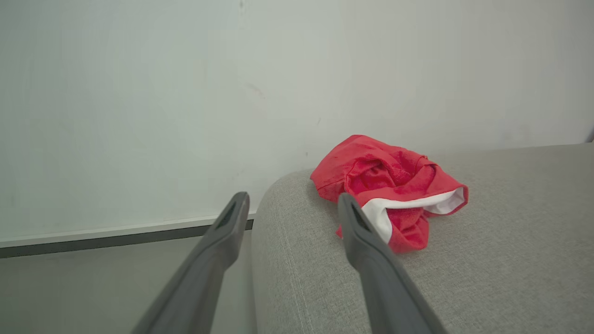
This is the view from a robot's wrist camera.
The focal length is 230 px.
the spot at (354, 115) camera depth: 61.0 cm.
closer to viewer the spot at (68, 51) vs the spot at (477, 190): The spot at (477, 190).
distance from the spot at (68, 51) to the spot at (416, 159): 63.7 cm.
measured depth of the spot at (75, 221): 59.0 cm.
